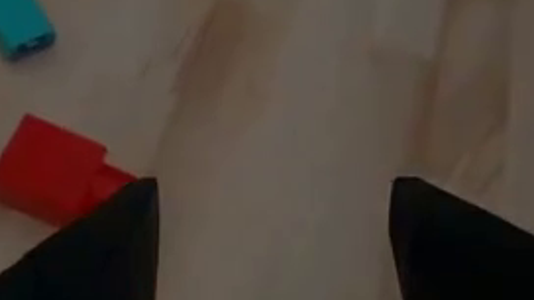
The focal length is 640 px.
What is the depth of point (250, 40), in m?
0.356
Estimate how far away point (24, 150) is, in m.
0.261
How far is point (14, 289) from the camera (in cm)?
6.7
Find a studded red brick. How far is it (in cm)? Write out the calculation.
Pixel: (48, 167)
Edge pixels: (43, 222), (79, 135)
Size in the image = √((79 - 43)² + (222 - 135)²) = 94 px
True size ≈ 4.0 cm
Depth = focal length · true size / size in the image = 640 · 4.0 / 94 = 27.2 cm
